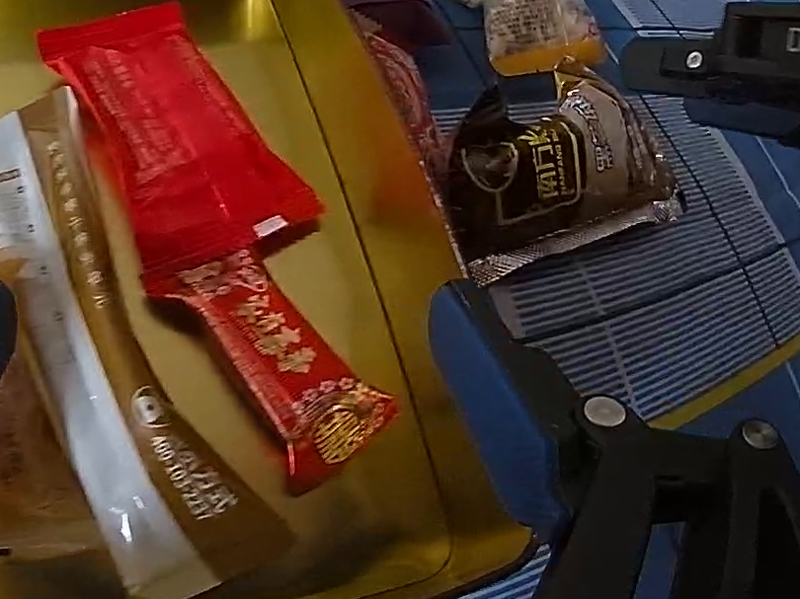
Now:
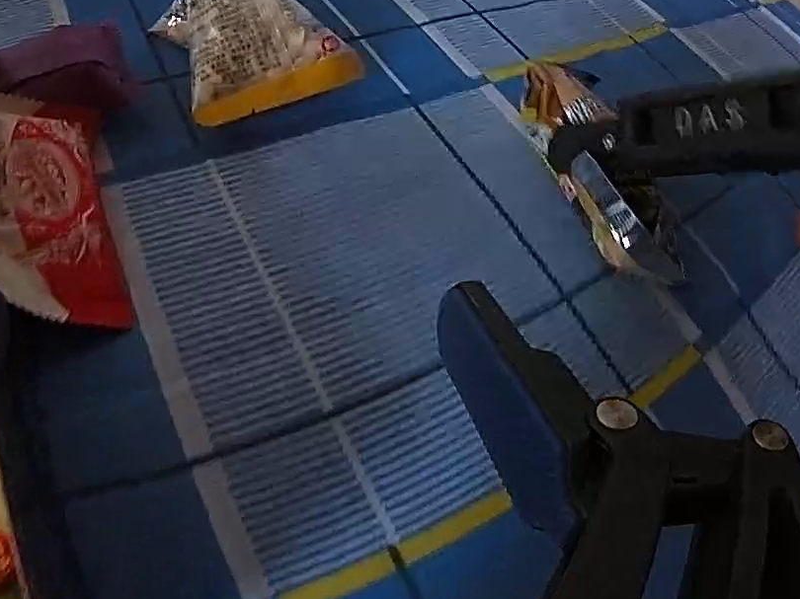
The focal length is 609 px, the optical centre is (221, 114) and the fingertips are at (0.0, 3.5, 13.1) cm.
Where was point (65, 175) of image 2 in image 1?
[410, 92]
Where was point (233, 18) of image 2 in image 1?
out of view
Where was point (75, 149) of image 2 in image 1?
[412, 73]
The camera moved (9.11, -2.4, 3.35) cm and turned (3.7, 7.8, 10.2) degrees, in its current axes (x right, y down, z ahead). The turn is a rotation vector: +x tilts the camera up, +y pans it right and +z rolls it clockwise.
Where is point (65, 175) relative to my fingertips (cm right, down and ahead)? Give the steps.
In image 1: (410, 92)
Lens distortion: small
Corrected for the turn = (410, 92) rotated by (-3.7, -7.8, -10.2) degrees = (319, 106)
Parallax in x = 319 - 65 = 254 px
Pixels from centre = 319 - 221 = 98 px
Depth = (focal length * move right - pixels from centre * move ahead) / parallax = (609 * 9.11 - 98 * 3.35) / 254 = (5547.99 - 328.3) / 254 = 5219.69 / 254 = 20.5 cm
Right of the camera = (x - centre x) * depth / focal length = (65 - 221) * 20.5 / 609 = -5.3 cm
Down from the camera = (y - centre y) * depth / focal length = (175 - 114) * 20.5 / 609 = 2.1 cm
From the fingertips = (right, down, depth) - fingertips = (-5.3, 2.1, 20.5) - (0.0, 3.5, 13.1) = (-5.3, -1.4, 7.4) cm
Between the fingers? no
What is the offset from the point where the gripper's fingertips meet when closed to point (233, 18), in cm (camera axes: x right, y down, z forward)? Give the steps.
In image 1: out of view, so can't triangulate
Estimated depth: about 24.3 cm
Right of the camera = (x - centre x) * depth / focal length = (233 - 221) * 24.3 / 609 = 0.5 cm
Down from the camera = (y - centre y) * depth / focal length = (18 - 114) * 24.3 / 609 = -3.8 cm
From the fingertips = (right, down, depth) - fingertips = (0.5, -3.8, 24.3) - (0.0, 3.5, 13.1) = (0.5, -7.3, 11.2) cm
Between the fingers? no
